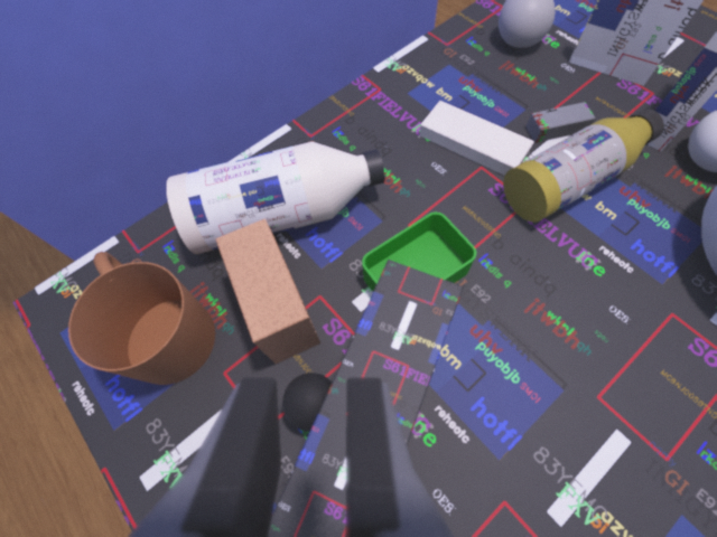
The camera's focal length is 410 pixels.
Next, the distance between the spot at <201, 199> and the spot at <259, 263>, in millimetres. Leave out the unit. 77
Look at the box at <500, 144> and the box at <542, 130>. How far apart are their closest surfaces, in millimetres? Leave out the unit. 14
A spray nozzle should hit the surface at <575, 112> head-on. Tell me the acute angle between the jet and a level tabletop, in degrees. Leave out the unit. 90
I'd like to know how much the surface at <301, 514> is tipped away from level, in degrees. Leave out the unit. 0
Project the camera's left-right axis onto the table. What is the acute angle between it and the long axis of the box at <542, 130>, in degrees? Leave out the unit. 13
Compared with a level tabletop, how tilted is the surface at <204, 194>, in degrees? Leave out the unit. 16
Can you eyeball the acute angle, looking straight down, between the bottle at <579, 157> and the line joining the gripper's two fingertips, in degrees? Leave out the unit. 30
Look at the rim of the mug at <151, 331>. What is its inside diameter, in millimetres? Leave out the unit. 75
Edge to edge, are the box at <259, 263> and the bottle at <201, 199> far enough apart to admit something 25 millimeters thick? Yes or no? no
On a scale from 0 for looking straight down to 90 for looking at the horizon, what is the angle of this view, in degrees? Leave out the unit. 25
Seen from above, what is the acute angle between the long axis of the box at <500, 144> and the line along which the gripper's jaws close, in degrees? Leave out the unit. 35
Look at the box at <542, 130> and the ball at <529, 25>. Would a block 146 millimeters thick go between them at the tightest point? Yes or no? no
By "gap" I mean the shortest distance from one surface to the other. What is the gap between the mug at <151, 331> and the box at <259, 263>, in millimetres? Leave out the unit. 32
